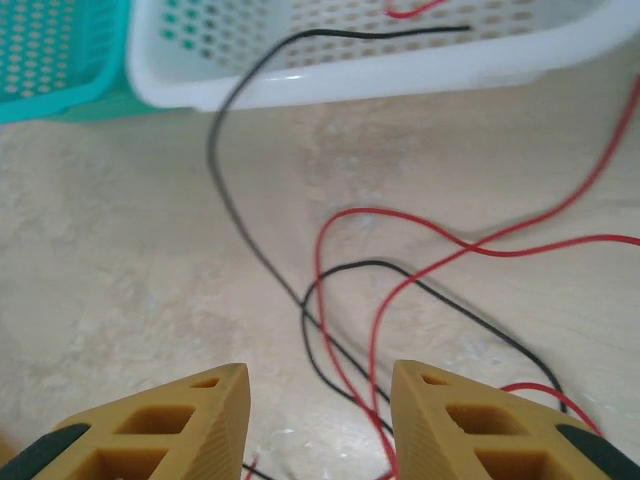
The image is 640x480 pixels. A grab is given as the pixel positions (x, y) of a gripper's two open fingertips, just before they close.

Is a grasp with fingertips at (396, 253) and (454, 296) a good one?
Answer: Yes

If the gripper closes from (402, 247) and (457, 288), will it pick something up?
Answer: Yes

